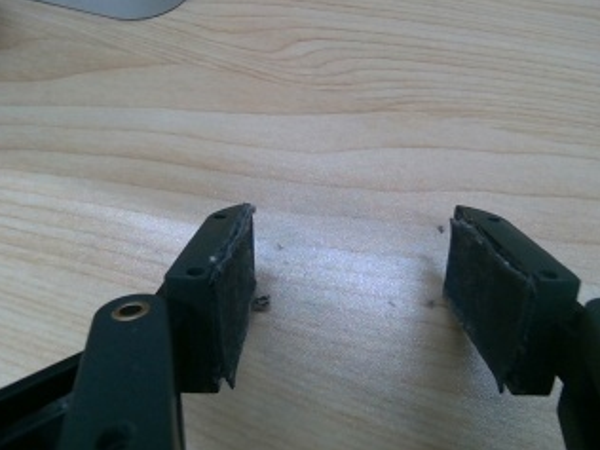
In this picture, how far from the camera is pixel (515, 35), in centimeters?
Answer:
15.6 cm.
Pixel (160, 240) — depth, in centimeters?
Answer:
11.7 cm.
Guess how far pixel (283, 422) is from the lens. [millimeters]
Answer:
93 mm.
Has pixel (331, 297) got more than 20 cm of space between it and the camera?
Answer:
Nope.
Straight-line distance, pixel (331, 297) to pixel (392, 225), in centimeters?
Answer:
2.8 cm.
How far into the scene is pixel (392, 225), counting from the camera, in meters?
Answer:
0.117 m.
